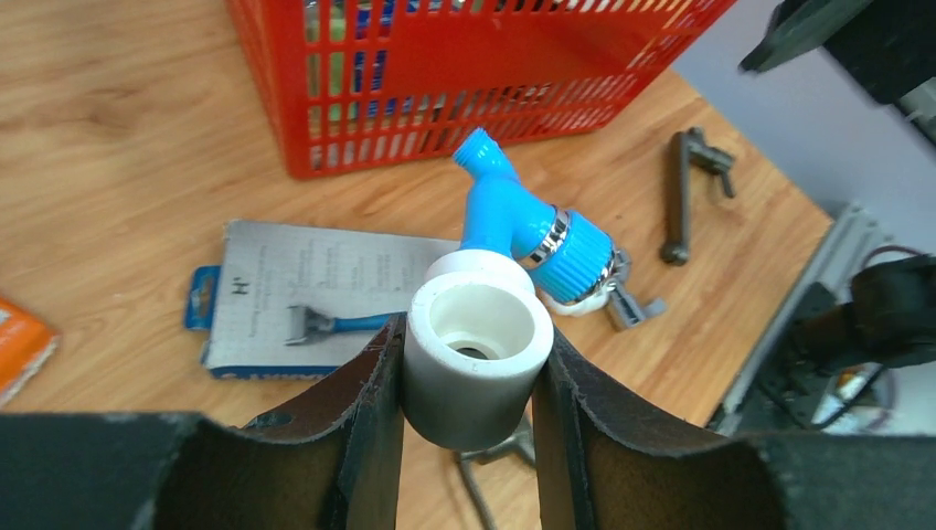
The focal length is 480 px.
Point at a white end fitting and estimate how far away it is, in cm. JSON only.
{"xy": [479, 314], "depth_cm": 12.1}
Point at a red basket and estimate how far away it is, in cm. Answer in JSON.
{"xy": [381, 85], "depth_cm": 34.4}
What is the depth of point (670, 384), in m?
0.460
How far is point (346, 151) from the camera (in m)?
0.409
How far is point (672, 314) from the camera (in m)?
0.501
